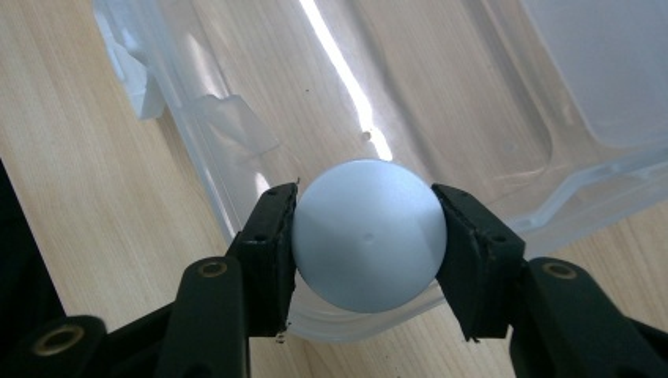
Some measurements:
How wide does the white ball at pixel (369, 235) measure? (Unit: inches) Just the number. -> 1.5
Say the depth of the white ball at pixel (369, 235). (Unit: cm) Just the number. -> 8.1
